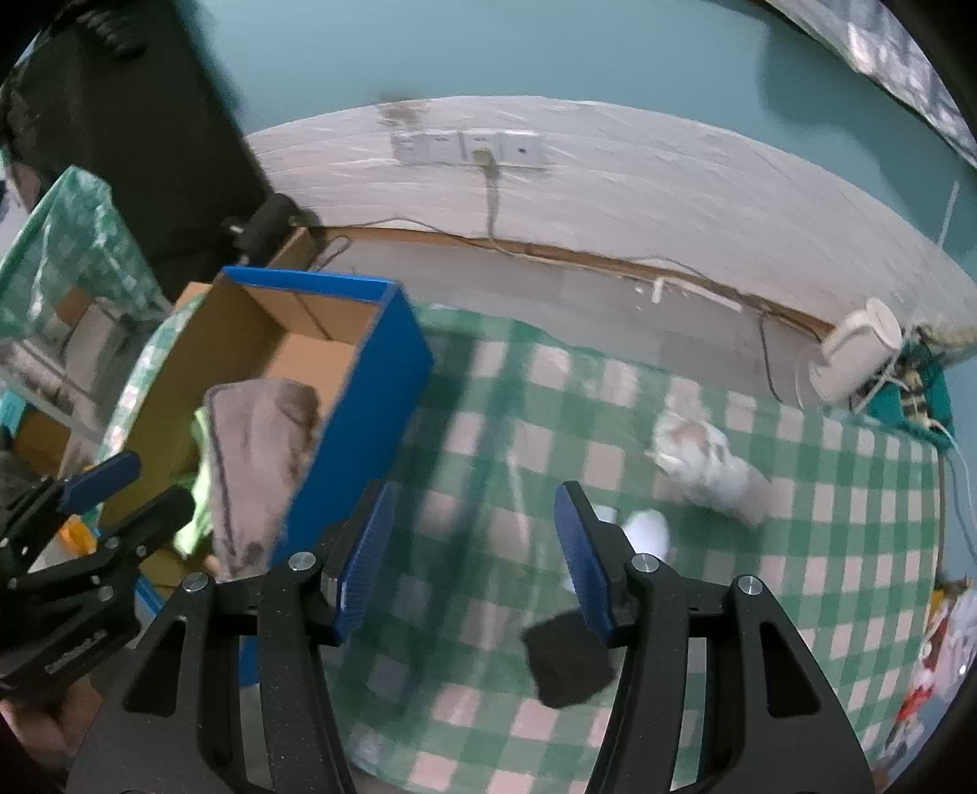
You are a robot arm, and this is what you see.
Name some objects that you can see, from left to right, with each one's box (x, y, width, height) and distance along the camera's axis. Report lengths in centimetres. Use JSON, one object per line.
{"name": "blue cardboard box", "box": [101, 267, 331, 296], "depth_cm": 36.3}
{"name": "gray towel", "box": [205, 379, 113, 201], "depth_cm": 29.9}
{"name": "white power socket", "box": [391, 131, 40, 34], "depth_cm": 71.1}
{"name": "white power socket", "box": [426, 131, 40, 34], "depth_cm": 68.6}
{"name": "white power socket", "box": [461, 129, 41, 36], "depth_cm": 65.2}
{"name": "white power socket", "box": [500, 130, 45, 38], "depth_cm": 63.6}
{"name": "black cloth", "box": [522, 610, 93, 98], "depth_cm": 19.1}
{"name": "white plastic bag", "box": [650, 406, 120, 121], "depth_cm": 23.3}

